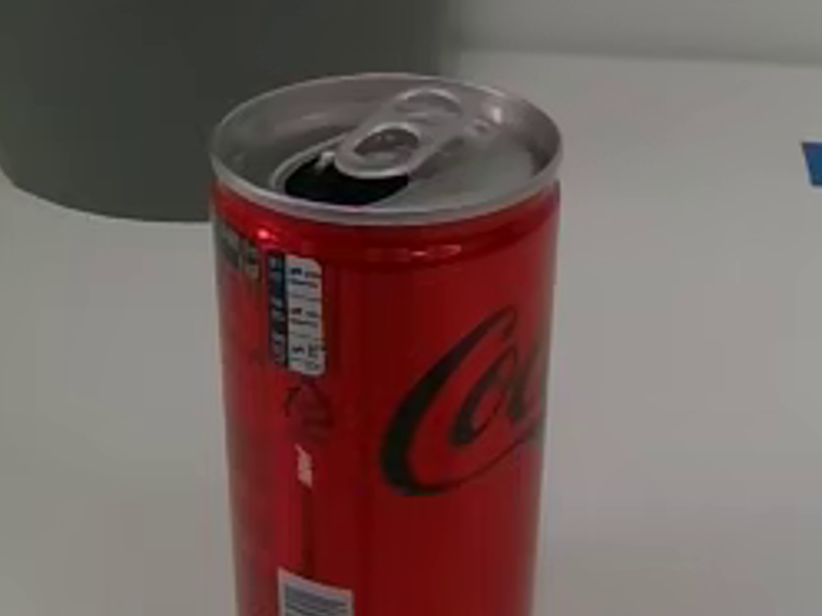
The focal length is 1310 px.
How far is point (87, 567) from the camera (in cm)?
26.1
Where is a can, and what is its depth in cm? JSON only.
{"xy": [382, 293], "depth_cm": 17.6}
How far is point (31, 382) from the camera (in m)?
0.321
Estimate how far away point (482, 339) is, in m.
0.183
